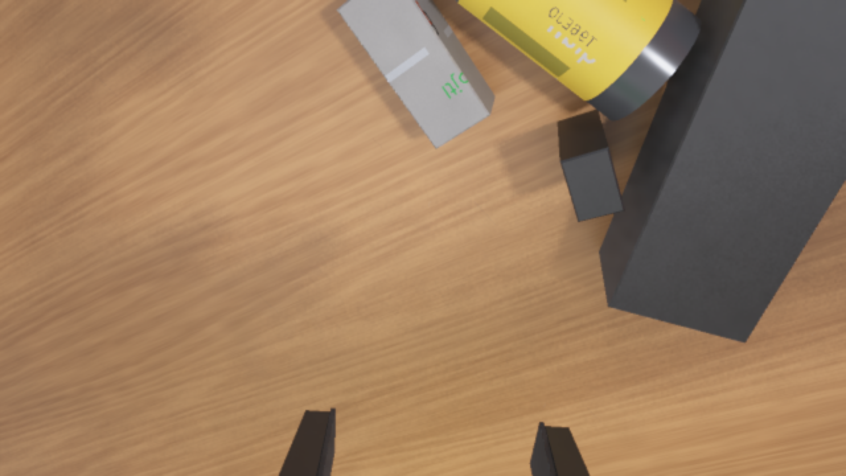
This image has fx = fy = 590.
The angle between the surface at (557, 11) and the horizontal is 6 deg.
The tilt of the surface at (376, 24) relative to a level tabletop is 0 deg.
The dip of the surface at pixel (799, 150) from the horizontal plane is 0 deg.
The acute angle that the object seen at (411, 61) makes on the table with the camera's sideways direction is 54 deg.
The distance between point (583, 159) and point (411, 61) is 9 cm.
